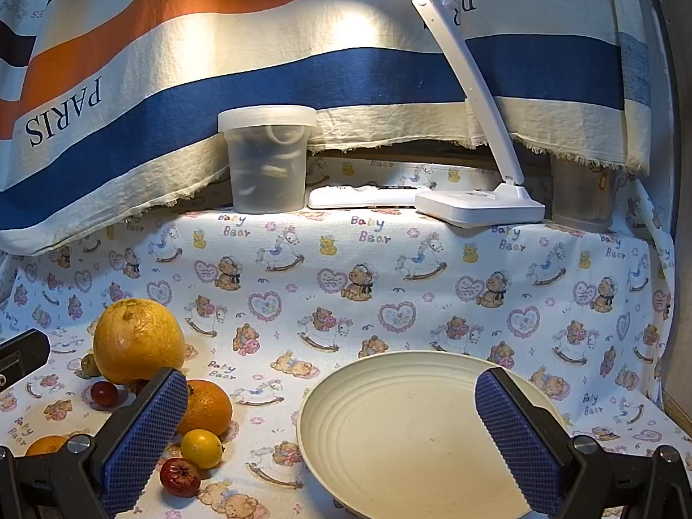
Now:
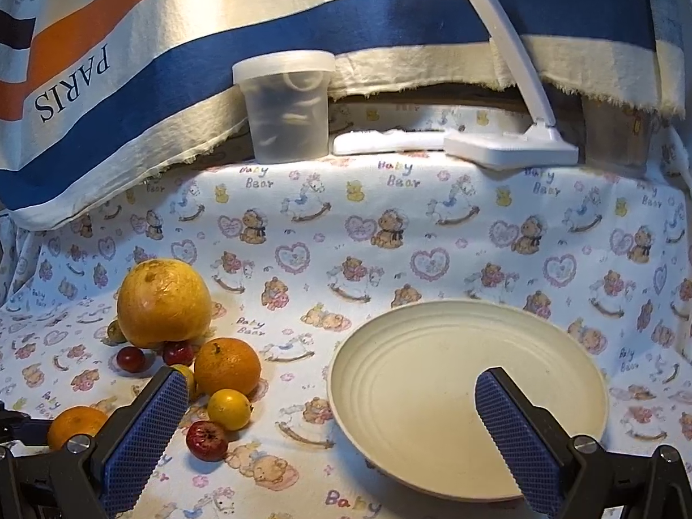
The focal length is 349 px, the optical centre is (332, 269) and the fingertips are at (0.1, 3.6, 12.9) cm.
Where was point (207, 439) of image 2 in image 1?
[181, 476]
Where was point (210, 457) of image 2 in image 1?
[183, 493]
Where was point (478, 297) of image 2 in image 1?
[443, 349]
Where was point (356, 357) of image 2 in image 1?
[325, 403]
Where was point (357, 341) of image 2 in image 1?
[326, 388]
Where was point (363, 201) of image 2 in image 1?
[335, 255]
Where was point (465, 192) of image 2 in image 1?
[433, 249]
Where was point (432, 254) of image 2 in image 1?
[400, 307]
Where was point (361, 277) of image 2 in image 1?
[330, 327]
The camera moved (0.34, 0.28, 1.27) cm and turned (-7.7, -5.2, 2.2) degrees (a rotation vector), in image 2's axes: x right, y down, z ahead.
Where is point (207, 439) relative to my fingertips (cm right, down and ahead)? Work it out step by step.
Same point in image 1: (181, 476)
Lens distortion: too large to triangulate
Depth ≈ 17.8 cm
Right of the camera ≈ -7.3 cm
Down from the camera ≈ 10.0 cm
Offset = (right, down, depth) - fingertips = (-7.3, 10.0, 17.8) - (0.1, 3.6, 12.9) = (-7.4, 6.4, 4.9) cm
Between the fingers? no
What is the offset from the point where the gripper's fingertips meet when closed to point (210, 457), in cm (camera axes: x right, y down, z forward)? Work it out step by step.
Same point in image 1: (183, 493)
Lens distortion: too large to triangulate
Depth ≈ 17.5 cm
Right of the camera ≈ -7.2 cm
Down from the camera ≈ 11.1 cm
Offset = (right, down, depth) - fingertips = (-7.2, 11.1, 17.5) - (0.1, 3.6, 12.9) = (-7.3, 7.5, 4.6) cm
Between the fingers? no
